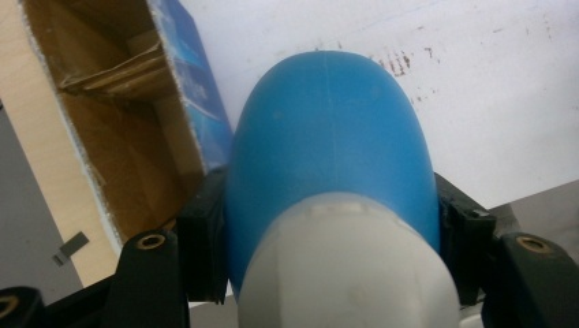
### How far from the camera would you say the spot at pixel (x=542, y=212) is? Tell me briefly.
Approximately 1.105 m.

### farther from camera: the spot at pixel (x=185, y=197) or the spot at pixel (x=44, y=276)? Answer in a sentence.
That's the spot at pixel (x=44, y=276).

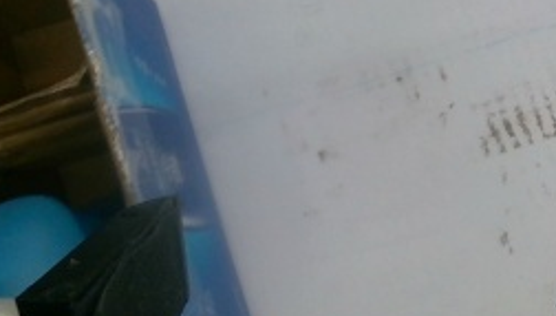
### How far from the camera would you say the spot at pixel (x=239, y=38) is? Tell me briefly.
Approximately 0.337 m.

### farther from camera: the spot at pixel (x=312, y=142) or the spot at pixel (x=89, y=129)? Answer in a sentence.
That's the spot at pixel (x=312, y=142).

